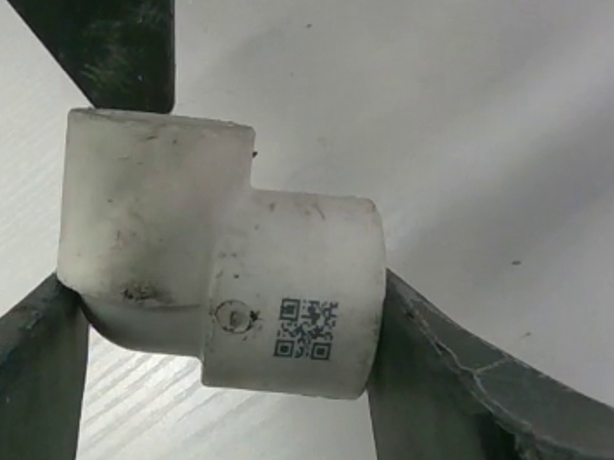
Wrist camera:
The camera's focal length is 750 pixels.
Measured across, the small white elbow fitting comes to 54 millimeters.
The picture puts the small white elbow fitting at a depth of 123 millimeters.
